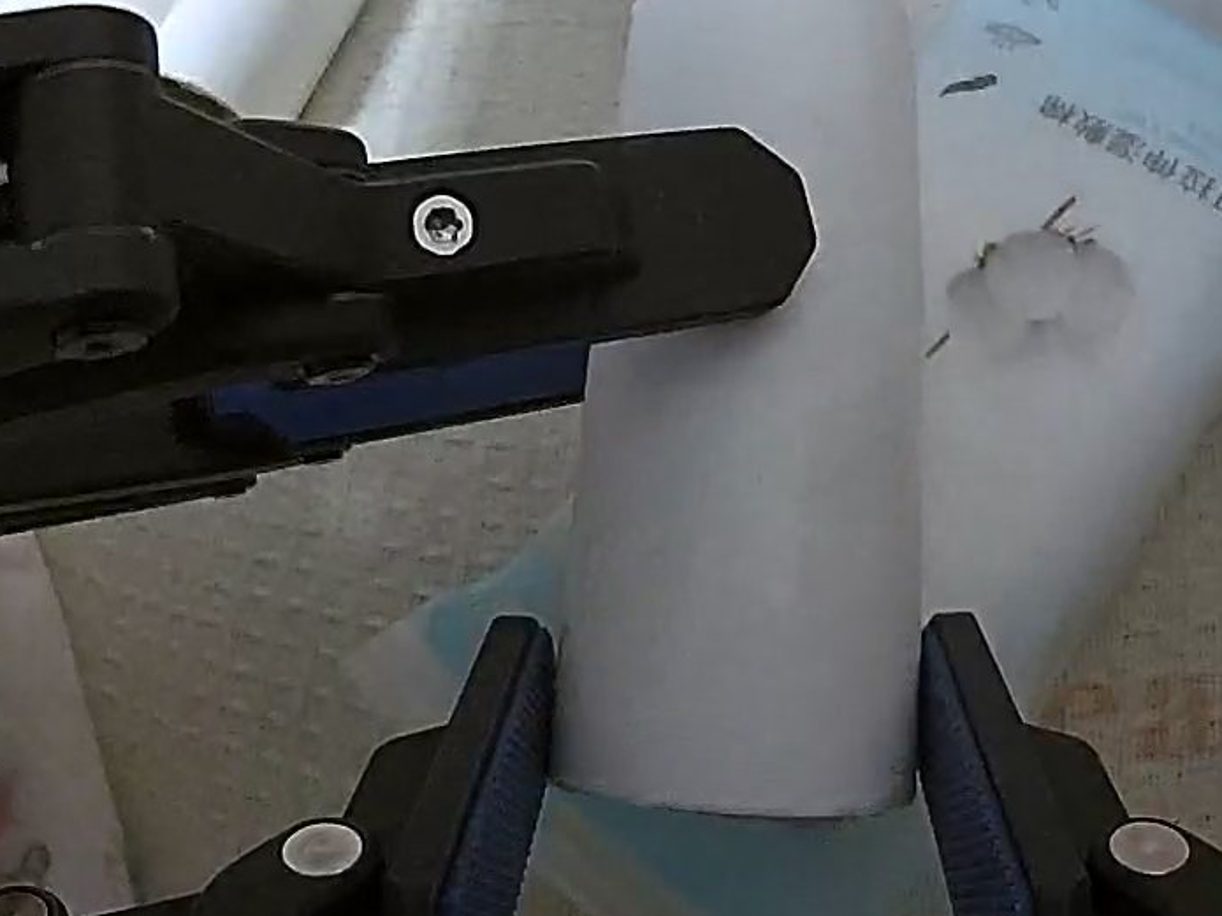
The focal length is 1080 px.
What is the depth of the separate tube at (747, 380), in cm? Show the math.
Physical span ≈ 3.4 cm
Endpoints: (591, 369), (917, 393)
Span in pixels = √((917 - 591)² + (393 - 369)²) = 327 px
Depth = focal length × physical span / span in pixels = 1080 × 3.4 / 327 = 11.2 cm
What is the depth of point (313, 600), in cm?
19.5
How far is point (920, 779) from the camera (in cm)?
10.7
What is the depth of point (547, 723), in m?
0.109
